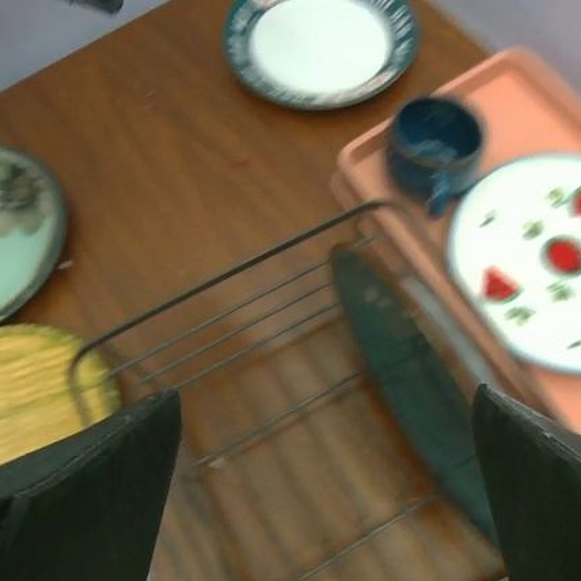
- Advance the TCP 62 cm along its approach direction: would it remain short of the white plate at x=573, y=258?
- no
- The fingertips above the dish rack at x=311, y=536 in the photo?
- yes
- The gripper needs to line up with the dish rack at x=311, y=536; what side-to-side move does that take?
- left 1.3 cm
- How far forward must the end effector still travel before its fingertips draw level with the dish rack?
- 5.8 cm
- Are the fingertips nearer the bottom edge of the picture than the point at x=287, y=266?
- yes
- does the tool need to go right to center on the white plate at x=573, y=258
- yes
